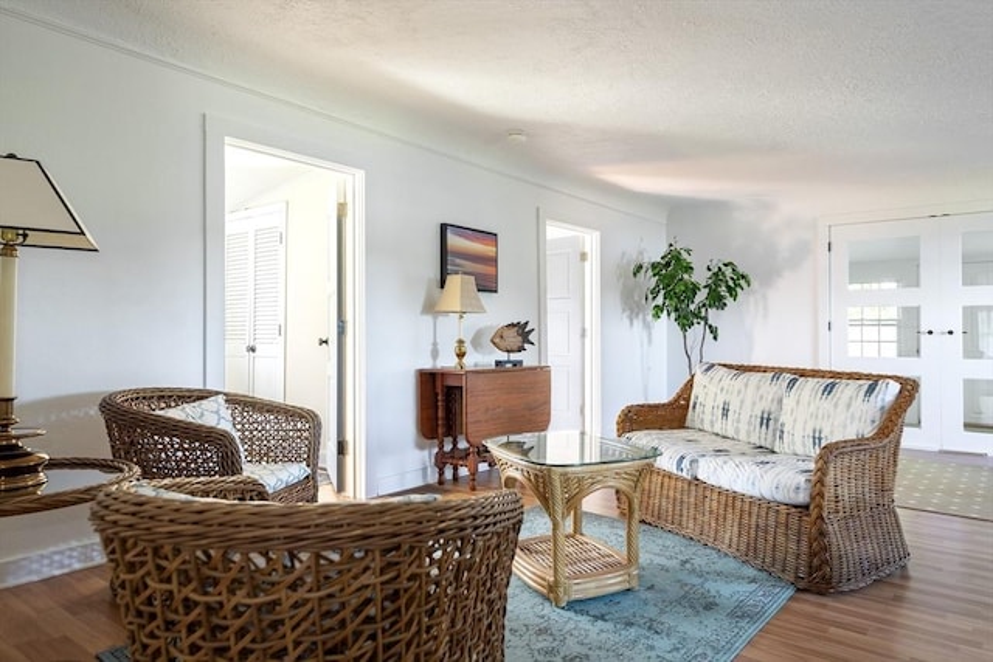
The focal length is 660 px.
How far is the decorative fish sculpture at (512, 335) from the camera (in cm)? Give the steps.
Edge pixels: (490, 341), (534, 341)
Actual span ≈ 28.4 cm
Span in pixels = 534 - 490 = 44 px
Depth = focal length × actual span / span in pixels = 660 × 28.4 / 44 = 426.0 cm
